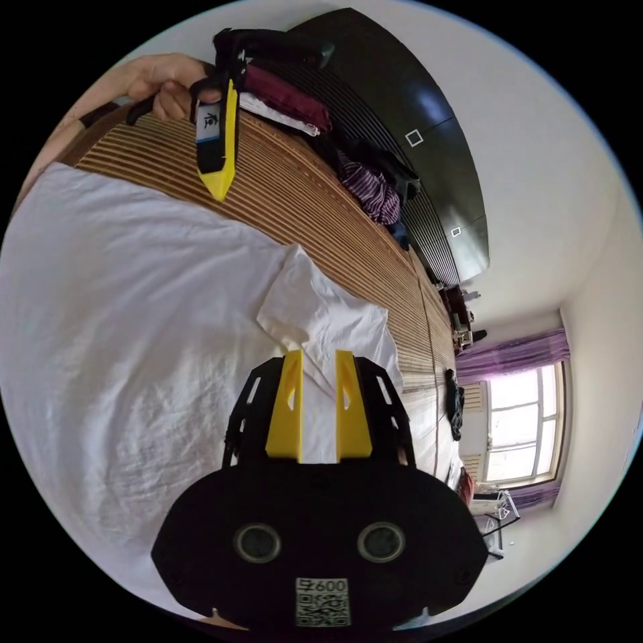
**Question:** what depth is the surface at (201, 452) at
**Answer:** About 5.7 inches.

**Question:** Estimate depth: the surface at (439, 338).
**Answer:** About 41.8 inches.

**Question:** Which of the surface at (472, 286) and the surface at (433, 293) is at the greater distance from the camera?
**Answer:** The surface at (472, 286).

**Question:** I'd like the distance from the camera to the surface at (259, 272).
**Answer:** About 9.3 inches.

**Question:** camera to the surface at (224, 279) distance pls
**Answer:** About 7.9 inches.

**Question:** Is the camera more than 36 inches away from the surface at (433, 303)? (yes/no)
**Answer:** Yes.

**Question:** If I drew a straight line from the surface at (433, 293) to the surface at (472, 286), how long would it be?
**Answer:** About 52.0 inches.

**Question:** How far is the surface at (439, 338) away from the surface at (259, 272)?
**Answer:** About 47.0 inches.

